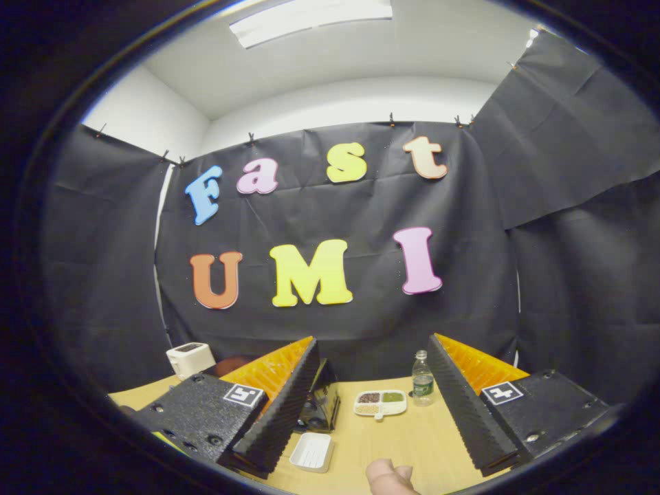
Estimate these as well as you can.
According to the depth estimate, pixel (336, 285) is 0.919 m from the camera.
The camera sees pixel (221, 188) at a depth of 1.094 m.
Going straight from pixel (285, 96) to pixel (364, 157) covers 1.067 m.
